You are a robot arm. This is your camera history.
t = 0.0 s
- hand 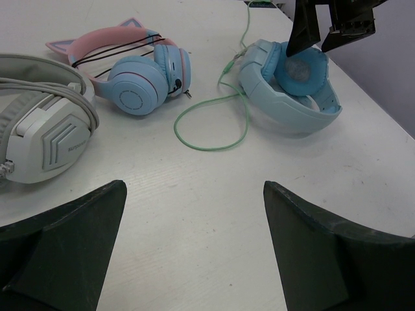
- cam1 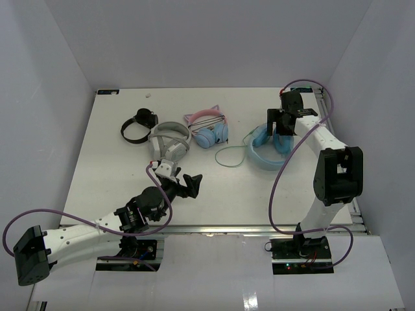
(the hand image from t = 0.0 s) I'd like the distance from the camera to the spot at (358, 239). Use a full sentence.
The spot at (358, 239) appears at a camera distance of 6.2 centimetres.
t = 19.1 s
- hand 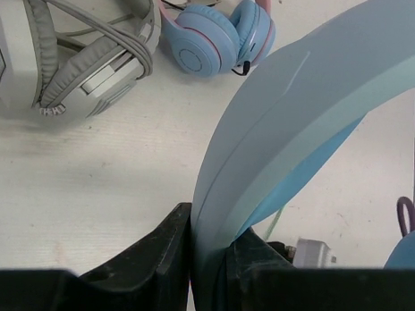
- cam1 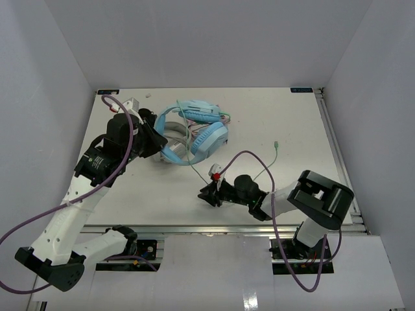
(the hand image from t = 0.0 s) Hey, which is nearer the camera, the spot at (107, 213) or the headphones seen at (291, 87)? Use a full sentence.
Of the spot at (107, 213) and the headphones seen at (291, 87), the camera is closer to the spot at (107, 213).
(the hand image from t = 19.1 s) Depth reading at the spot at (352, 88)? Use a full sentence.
The depth of the spot at (352, 88) is 7.8 centimetres.
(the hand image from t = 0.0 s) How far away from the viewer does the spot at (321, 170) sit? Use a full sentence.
The depth of the spot at (321, 170) is 42.9 centimetres.
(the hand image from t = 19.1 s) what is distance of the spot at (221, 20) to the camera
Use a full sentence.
The camera sees the spot at (221, 20) at a depth of 41.3 centimetres.
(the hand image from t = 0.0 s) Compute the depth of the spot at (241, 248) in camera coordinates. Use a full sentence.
From the lens, the spot at (241, 248) is about 31.8 centimetres away.
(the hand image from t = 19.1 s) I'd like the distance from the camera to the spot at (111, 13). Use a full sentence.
Along the camera's viewing axis, the spot at (111, 13) is 42.7 centimetres out.
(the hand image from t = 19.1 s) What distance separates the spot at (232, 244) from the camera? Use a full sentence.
Measured from the camera, the spot at (232, 244) is 9.6 centimetres away.
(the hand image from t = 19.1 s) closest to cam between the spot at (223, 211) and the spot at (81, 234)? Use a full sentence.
Comparing the spot at (223, 211) with the spot at (81, 234), the nearer to the camera is the spot at (223, 211).
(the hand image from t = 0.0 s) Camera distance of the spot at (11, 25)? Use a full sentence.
The range from the camera to the spot at (11, 25) is 43.4 centimetres.
